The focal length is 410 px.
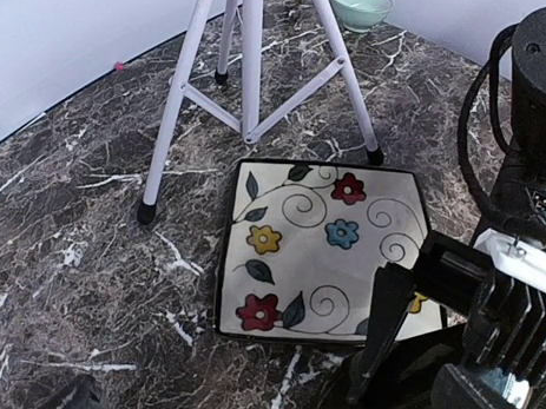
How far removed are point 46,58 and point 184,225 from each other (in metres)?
0.345

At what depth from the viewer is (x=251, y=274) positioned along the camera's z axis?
374 mm

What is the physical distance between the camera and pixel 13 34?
0.437m

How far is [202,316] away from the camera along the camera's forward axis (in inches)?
14.06

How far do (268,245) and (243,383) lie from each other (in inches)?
5.36

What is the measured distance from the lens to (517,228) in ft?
0.582

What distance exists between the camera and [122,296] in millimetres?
363

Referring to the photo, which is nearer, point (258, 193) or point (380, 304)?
point (380, 304)

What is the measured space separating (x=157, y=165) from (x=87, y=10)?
33.3 cm

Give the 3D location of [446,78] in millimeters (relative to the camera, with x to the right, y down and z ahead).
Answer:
(295, -210, 620)

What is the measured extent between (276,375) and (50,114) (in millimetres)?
470

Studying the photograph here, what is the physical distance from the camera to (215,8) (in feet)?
2.358

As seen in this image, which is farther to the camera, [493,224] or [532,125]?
[493,224]

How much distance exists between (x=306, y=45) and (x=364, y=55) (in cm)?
10.3

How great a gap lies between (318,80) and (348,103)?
18.5 centimetres

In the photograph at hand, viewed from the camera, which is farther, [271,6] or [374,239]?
[271,6]

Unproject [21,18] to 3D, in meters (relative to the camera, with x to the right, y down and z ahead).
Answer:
(-0.340, -0.248, 0.433)

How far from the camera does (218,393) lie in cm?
31.4

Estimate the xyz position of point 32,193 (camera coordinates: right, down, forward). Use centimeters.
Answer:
(-29.1, -1.0, 43.1)

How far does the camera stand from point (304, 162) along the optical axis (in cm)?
45.6

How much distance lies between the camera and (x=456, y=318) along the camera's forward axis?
1.185ft

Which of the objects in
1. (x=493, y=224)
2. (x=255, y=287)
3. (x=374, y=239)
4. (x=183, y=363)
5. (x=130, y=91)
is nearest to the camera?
(x=493, y=224)

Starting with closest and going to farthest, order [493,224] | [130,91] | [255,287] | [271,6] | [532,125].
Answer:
[532,125] < [493,224] < [255,287] < [130,91] < [271,6]
